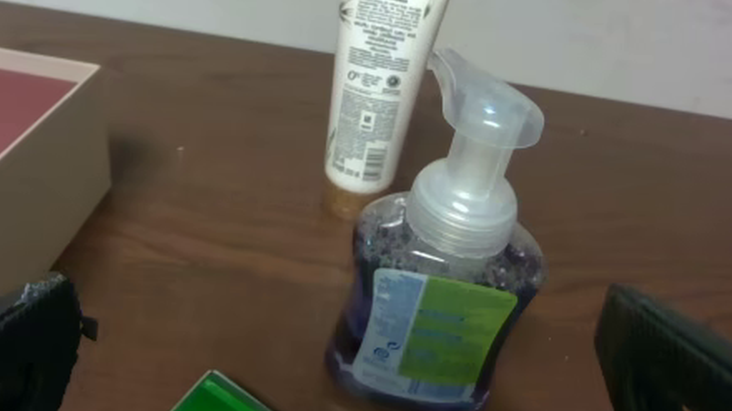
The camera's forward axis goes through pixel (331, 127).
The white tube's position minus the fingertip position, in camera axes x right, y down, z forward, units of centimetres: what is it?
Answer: (3.4, -8.6, 21.8)
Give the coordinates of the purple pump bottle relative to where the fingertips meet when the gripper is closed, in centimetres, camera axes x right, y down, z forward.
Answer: (4.3, 2.3, 11.0)
